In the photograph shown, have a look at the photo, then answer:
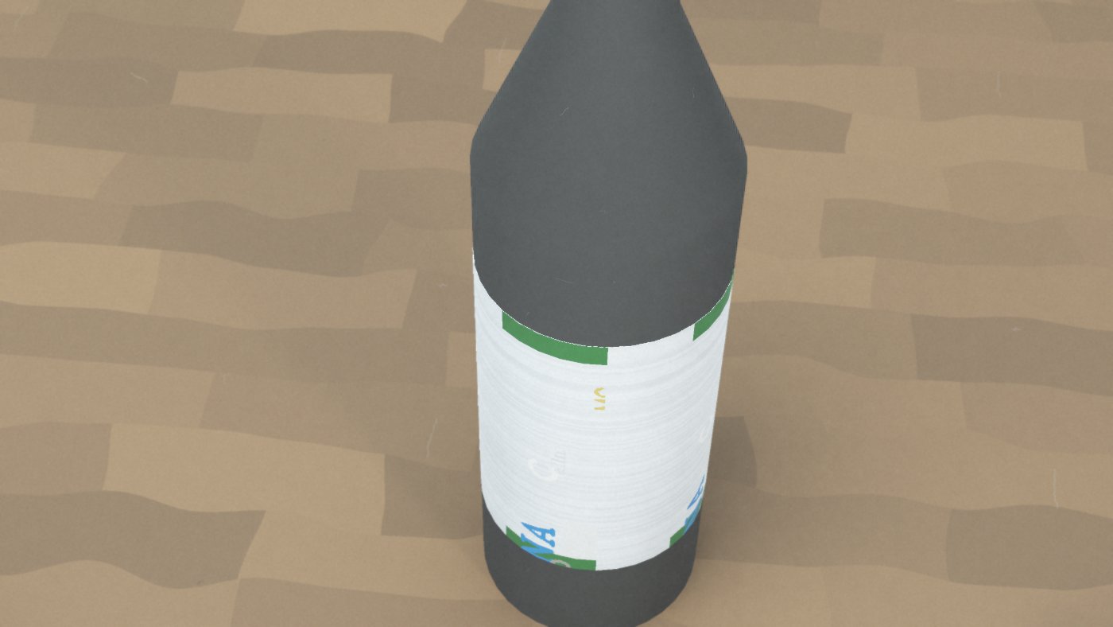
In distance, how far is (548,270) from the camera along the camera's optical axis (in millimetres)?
429

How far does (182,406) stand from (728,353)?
21.3 centimetres

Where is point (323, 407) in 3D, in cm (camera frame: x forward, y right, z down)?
(62.2, -8.9, 3.6)

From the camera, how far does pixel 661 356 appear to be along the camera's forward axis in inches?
17.86

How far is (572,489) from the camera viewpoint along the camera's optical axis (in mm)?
496

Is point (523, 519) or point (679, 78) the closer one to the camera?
point (679, 78)

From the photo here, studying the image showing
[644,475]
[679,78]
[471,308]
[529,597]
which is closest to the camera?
[679,78]

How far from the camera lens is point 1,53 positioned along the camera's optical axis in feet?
2.502

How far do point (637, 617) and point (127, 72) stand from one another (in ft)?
1.219

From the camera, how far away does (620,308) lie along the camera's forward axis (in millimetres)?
434

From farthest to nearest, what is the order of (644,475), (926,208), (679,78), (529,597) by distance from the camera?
(926,208)
(529,597)
(644,475)
(679,78)

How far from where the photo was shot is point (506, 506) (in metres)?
0.523

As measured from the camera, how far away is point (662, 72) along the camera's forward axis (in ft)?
1.321

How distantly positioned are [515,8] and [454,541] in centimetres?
31.1

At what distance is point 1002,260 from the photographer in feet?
2.230

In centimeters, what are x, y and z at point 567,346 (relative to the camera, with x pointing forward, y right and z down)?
(44.8, 0.3, 0.9)

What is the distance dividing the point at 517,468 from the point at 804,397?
16.7 centimetres

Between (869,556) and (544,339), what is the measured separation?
7.53 inches

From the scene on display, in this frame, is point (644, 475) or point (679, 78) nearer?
point (679, 78)

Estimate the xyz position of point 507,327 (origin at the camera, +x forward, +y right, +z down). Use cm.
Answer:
(45.7, -1.4, 0.4)

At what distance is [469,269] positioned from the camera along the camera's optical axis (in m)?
0.672

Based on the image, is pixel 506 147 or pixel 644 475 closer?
pixel 506 147

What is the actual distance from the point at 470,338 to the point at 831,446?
148 mm
